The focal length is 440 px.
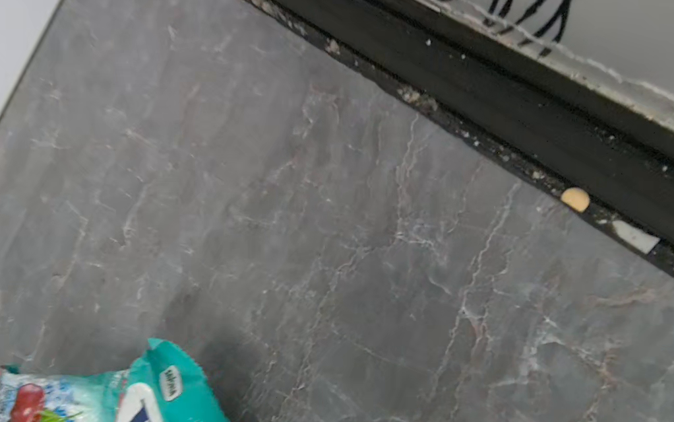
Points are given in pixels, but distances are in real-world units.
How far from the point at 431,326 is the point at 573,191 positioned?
8.3 centimetres

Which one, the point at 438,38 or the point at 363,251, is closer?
the point at 363,251

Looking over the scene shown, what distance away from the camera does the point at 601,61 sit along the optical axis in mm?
223

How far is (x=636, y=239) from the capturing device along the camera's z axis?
0.19 meters

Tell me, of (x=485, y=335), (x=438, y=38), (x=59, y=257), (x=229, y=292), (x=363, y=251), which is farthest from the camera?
(x=59, y=257)

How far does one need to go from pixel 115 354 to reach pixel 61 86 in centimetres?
20.3

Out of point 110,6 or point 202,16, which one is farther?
point 110,6

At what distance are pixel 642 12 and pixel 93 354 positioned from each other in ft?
1.07

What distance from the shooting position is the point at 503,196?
0.20 m

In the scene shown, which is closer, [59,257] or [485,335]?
[485,335]

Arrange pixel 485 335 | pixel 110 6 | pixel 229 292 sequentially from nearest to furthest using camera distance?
pixel 485 335 < pixel 229 292 < pixel 110 6

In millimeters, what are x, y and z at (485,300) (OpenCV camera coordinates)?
(63, 37, 191)

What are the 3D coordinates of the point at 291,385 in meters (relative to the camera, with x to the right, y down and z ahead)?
(-0.023, 0.083, 0.215)

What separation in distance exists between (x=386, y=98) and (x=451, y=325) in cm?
10.9

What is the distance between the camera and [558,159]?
0.21 meters

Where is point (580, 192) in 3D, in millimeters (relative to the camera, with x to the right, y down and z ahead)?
(106, -6, 205)

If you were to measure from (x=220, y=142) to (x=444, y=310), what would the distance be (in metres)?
0.16

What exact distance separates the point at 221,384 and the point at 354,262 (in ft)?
0.32

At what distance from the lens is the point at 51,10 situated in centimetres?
39.4

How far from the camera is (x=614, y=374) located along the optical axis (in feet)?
0.55

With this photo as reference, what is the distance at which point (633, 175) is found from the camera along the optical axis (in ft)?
0.68

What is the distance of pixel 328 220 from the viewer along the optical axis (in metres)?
0.23

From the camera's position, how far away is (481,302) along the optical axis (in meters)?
0.19
